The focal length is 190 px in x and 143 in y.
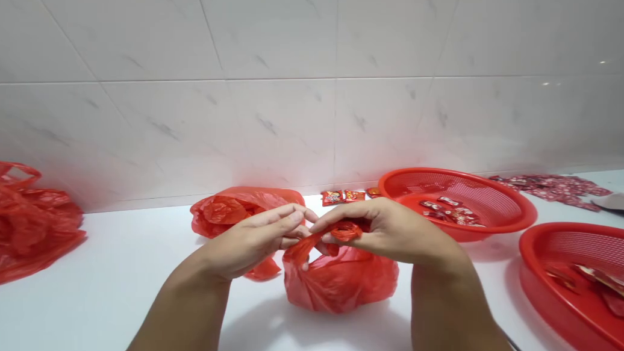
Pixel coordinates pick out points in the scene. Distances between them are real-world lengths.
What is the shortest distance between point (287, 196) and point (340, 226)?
0.342 metres

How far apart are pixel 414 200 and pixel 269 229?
572mm

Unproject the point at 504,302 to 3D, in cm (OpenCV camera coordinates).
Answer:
(38.3, 33.6, 34.5)

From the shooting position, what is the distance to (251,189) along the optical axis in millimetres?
525

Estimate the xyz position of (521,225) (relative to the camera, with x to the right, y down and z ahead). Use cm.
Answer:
(45.4, 14.5, 38.4)

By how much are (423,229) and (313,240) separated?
114mm

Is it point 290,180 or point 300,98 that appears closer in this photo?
point 300,98

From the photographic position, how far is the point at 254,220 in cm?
20.9

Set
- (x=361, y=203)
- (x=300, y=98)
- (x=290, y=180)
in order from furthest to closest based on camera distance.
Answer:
1. (x=290, y=180)
2. (x=300, y=98)
3. (x=361, y=203)

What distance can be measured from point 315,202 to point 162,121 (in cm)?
50.3

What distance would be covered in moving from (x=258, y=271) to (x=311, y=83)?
558 mm

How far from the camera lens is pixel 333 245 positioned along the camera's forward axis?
0.207 metres

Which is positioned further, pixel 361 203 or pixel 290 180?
pixel 290 180

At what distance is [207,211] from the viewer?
422mm

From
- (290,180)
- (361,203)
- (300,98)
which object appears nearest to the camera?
(361,203)

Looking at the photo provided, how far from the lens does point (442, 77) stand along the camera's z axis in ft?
1.573

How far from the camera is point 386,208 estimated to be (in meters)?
0.180

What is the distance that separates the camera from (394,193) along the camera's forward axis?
0.656 meters

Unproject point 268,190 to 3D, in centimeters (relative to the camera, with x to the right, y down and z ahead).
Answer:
(-12.0, 5.7, 52.9)

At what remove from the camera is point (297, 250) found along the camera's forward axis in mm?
210

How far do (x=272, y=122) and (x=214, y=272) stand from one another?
451 mm

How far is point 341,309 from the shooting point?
0.848 feet
